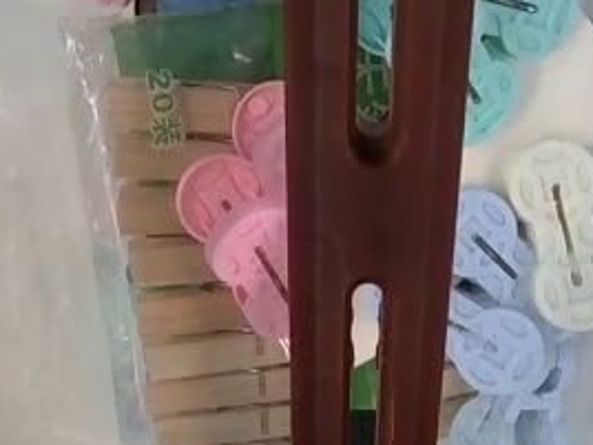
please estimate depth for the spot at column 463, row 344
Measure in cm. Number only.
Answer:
24
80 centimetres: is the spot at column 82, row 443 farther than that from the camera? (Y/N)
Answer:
N
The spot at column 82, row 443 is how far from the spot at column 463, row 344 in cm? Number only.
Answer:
15
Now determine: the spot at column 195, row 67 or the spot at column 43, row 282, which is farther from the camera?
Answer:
spot at column 43, row 282
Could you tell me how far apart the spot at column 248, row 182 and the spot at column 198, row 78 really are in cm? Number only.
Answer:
3
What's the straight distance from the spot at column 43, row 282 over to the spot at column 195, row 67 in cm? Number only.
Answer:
10
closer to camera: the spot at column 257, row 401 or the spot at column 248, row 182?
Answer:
spot at column 248, row 182
